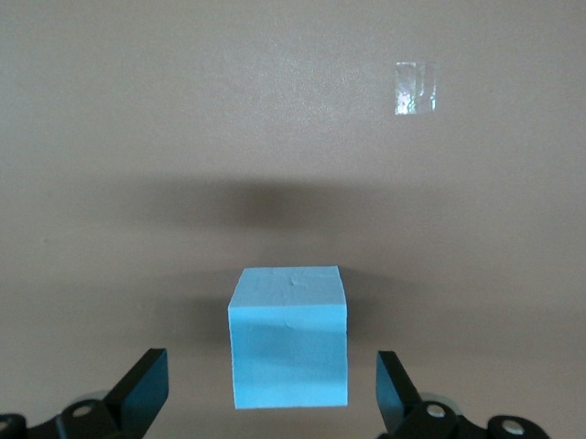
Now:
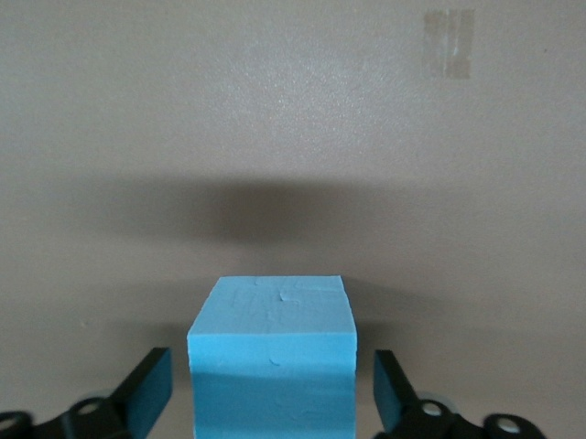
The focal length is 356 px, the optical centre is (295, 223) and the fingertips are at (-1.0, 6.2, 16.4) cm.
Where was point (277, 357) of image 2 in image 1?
[291, 322]
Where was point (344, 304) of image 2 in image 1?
[339, 286]
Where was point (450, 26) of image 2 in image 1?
[417, 75]
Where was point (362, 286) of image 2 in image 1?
[355, 273]
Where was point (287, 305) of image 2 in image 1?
[296, 287]
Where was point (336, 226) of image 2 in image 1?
[334, 224]
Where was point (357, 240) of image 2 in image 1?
[351, 235]
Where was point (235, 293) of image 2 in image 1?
[258, 280]
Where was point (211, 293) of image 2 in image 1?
[240, 280]
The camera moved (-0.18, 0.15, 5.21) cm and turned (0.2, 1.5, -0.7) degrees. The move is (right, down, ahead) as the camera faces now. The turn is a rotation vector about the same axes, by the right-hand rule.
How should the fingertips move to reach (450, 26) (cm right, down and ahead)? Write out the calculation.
Same point in image 1: (417, 75)
Lens distortion: small
With the camera's turn undone = (417, 75) rotated by (-0.2, -1.5, 0.7) degrees = (408, 79)
Shift in y = 79 − 26 = 53 px
Pixels from centre = 79 − 223 = -144 px
Depth = (focal length × move down − pixels from centre × move ahead) ÷ shift = (356 × 0.15 − (-144) × 5.21) ÷ 53 = (53.4 − (-750.24)) ÷ 53 = 803.64 ÷ 53 = 15.2 cm
Right of the camera = (x − centre x) × depth ÷ focal length = (450 − 295) × 15.2 ÷ 356 = 6.6 cm
Down from the camera = (y − centre y) × depth ÷ focal length = (26 − 223) × 15.2 ÷ 356 = -8.4 cm
Offset = (right, down, depth) − fingertips = (6.6, -8.4, 15.2) − (-1.0, 6.2, 16.4) = (7.6, -14.6, -1.2) cm
Is that point where the fingertips would close? no
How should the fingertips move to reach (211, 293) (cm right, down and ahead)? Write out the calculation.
Same point in image 1: (240, 280)
Lens distortion: small, but there's too little parallax to triangulate reliably
Estimated depth ≈ 16.0 cm
Right of the camera = (x − centre x) × depth ÷ focal length = (211 − 295) × 16.0 ÷ 356 = -3.8 cm
Down from the camera = (y − centre y) × depth ÷ focal length = (293 − 223) × 16.0 ÷ 356 = 3.1 cm
Offset = (right, down, depth) − fingertips = (-3.8, 3.1, 16.0) − (-1.0, 6.2, 16.4) = (-2.8, -3.1, -0.4) cm
Is that point where the fingertips would close? no
